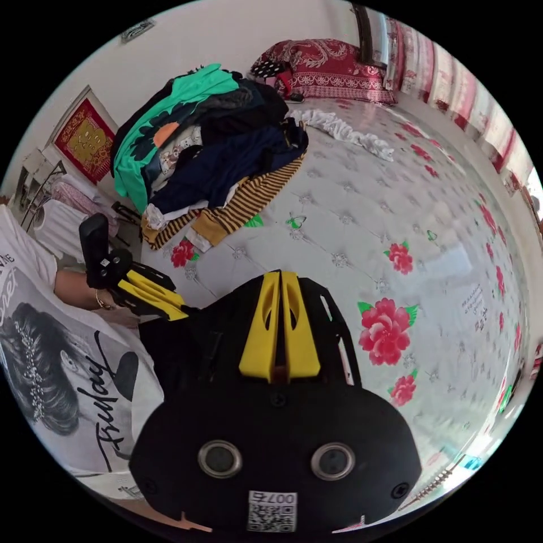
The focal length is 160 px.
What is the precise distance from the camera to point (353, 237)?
0.371 meters

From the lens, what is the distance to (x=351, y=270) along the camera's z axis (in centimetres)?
34.9

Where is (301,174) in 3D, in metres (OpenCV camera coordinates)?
(0.099, -0.343, 0.456)

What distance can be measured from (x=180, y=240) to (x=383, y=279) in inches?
22.80

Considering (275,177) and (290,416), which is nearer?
(290,416)

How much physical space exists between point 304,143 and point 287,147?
3.08 inches

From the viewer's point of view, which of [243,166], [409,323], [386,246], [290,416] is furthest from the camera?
[243,166]

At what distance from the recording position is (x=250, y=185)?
444 mm

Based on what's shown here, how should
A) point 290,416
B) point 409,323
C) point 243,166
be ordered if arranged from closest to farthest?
point 290,416 < point 409,323 < point 243,166

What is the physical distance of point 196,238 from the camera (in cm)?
41.7

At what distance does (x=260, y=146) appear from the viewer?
44.3 cm

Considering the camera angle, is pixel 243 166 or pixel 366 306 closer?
pixel 366 306

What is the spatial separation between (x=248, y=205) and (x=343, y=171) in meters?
0.353

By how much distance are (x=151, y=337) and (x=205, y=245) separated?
299 millimetres

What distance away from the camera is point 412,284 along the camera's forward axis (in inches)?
12.47

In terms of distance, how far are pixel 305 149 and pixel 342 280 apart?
0.511 meters

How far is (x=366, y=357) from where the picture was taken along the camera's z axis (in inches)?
11.41

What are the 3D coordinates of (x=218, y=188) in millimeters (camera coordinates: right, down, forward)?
(-163, -272, 422)

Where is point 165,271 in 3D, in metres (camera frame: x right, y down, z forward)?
(-0.315, -0.021, 0.408)

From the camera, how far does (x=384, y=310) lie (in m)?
0.312

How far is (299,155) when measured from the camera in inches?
18.56

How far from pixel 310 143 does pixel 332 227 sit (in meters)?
0.445
